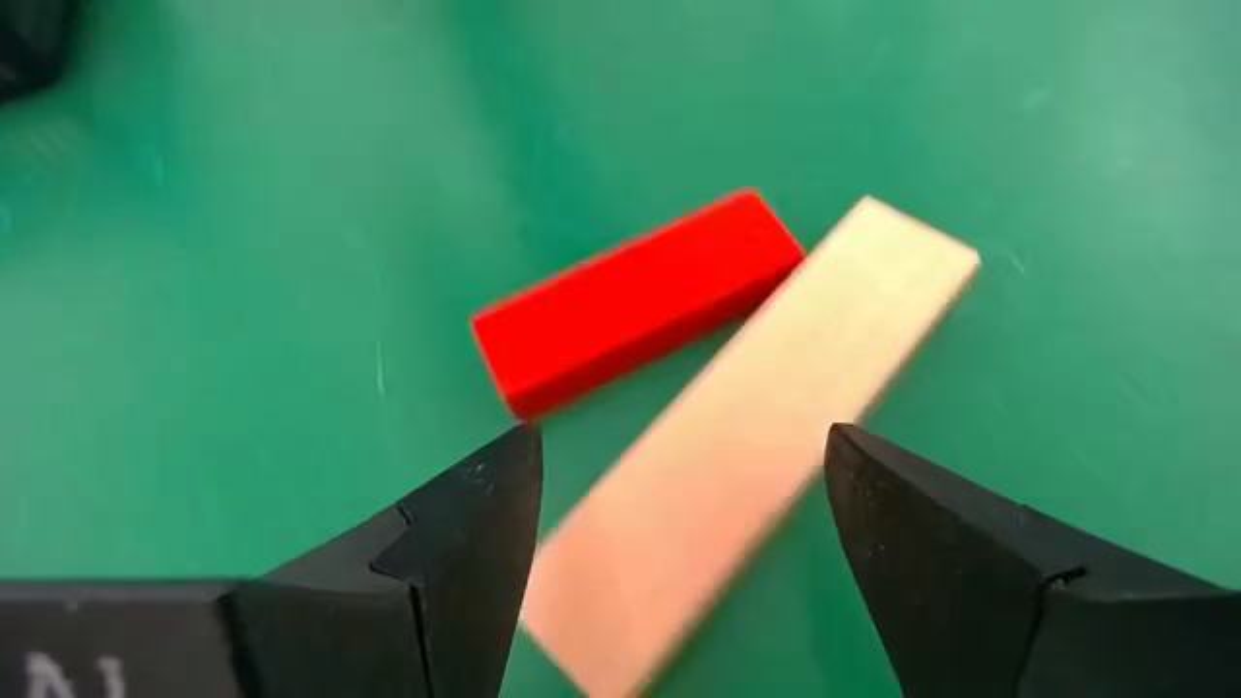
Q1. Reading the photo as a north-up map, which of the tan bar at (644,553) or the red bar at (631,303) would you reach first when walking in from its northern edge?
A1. The red bar.

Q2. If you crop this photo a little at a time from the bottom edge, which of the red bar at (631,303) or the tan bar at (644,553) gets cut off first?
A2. The tan bar.

